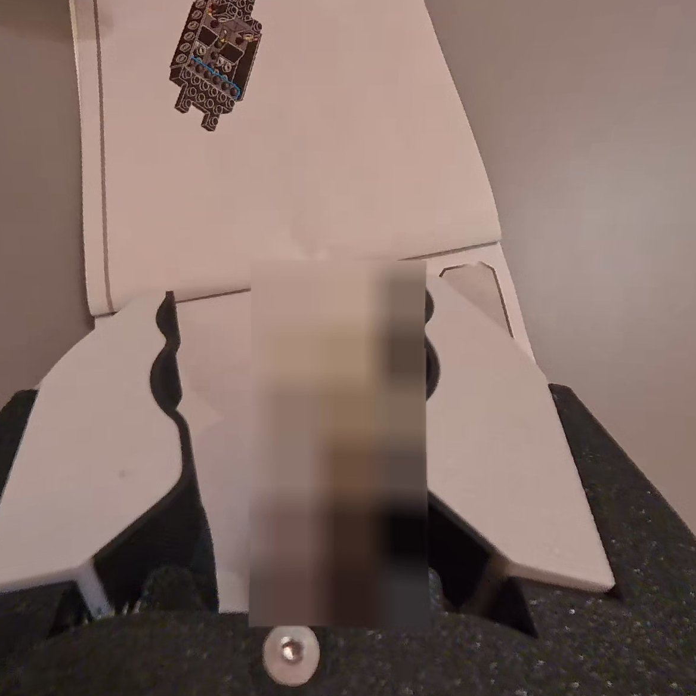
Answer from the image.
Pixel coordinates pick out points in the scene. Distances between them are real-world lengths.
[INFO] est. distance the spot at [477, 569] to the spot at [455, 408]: 28mm.
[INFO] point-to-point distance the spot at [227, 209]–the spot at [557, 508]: 126mm.
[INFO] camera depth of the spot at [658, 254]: 155mm.
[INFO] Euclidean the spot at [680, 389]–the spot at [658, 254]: 41mm.
